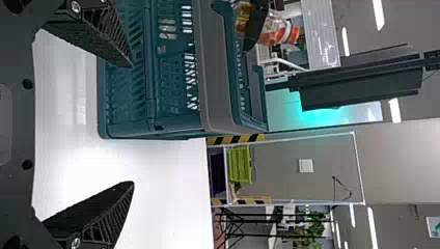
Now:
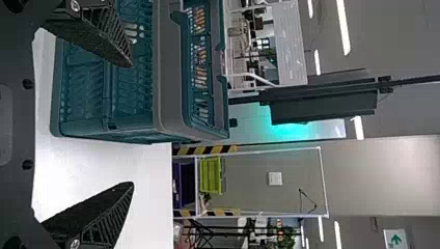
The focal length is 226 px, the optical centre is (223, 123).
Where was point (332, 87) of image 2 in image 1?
[369, 68]
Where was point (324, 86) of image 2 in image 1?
[360, 67]
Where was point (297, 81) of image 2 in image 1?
[328, 64]
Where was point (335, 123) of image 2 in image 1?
[370, 107]
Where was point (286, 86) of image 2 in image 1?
[317, 70]
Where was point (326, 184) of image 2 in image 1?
[361, 170]
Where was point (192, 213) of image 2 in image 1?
[223, 201]
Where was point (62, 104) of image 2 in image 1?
[107, 106]
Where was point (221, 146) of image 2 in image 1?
[249, 135]
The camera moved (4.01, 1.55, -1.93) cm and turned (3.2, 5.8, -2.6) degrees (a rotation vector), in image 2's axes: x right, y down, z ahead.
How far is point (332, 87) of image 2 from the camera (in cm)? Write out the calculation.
In image 1: (369, 68)
Lens distortion: small
With the camera's turn undone = (369, 68) rotated by (-3.2, -5.8, 2.6) degrees = (339, 90)
Disparity in x = 339 - 332 = 7 px, too small to triangulate
Estimated depth ~ 150.5 cm
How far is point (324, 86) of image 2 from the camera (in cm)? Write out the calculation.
In image 1: (360, 67)
Lens distortion: small
With the camera's turn undone = (360, 67) rotated by (-3.2, -5.8, 2.6) degrees = (331, 88)
Disparity in x = 331 - 324 = 7 px, too small to triangulate
Estimated depth ~ 153.2 cm
